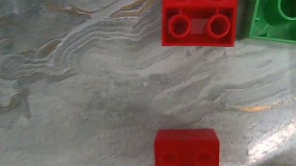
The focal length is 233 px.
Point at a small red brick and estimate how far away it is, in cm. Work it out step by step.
Pixel: (187, 164)
Edge pixels: (154, 164), (219, 164)
Span in pixels = 219 - 154 = 65 px
Actual span ~ 3.1 cm
Depth = focal length * actual span / span in pixels = 233 * 3.1 / 65 = 11.1 cm
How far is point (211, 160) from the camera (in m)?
0.11
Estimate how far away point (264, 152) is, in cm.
12.8
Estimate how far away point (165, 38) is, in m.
0.10
